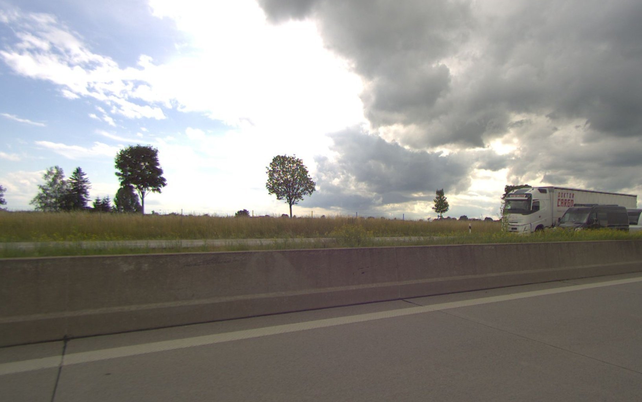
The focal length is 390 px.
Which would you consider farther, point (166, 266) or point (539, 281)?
point (539, 281)

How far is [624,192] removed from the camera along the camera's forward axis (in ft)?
117

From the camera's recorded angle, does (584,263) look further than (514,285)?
Yes

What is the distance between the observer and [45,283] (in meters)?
4.49

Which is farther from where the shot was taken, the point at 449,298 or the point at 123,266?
the point at 449,298

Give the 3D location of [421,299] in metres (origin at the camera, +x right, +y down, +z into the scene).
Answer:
(1.75, 1.65, 6.67)

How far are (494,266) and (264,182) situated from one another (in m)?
33.6

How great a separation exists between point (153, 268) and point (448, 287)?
17.6ft

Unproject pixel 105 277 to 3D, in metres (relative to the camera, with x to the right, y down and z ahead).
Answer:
(-2.64, 0.90, 4.80)

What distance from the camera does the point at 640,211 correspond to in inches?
1194

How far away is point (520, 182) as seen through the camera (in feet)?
196

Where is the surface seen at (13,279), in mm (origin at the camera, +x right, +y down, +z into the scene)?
(-3395, 833, 4349)

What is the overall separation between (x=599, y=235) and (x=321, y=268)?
31.7 feet

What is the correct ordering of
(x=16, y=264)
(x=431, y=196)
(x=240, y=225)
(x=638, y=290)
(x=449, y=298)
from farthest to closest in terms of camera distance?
1. (x=431, y=196)
2. (x=240, y=225)
3. (x=638, y=290)
4. (x=449, y=298)
5. (x=16, y=264)

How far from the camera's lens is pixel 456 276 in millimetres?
7686

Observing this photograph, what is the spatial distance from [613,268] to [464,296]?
6985 millimetres

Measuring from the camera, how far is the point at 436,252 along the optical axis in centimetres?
759

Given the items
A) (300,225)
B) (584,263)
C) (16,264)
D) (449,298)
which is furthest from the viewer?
(300,225)

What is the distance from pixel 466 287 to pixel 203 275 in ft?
17.3

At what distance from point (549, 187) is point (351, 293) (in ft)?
96.7

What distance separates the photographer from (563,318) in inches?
221

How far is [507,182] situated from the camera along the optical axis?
5939cm

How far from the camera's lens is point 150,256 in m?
5.06
